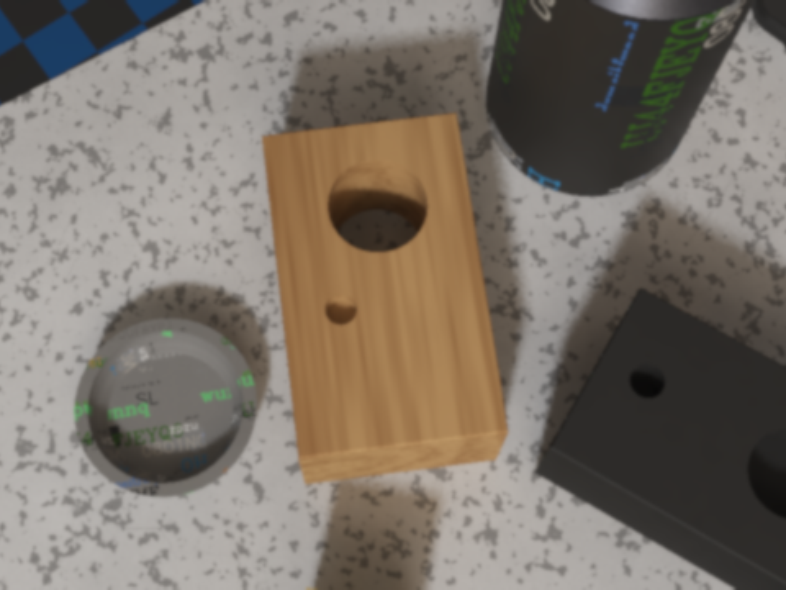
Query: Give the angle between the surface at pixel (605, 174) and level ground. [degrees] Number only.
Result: 90
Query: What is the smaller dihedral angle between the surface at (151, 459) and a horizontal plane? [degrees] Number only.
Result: 0
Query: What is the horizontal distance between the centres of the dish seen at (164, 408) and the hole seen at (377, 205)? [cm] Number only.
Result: 8.3
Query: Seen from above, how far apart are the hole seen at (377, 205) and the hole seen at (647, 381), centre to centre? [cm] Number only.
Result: 9.2
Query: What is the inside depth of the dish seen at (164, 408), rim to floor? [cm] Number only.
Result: 1.0
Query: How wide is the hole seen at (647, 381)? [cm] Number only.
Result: 1.0
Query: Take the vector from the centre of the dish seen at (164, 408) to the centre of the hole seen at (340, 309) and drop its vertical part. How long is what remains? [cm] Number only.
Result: 5.7
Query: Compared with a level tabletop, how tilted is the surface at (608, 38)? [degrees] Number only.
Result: 90
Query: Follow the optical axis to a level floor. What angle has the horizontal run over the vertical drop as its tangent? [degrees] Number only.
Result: 18
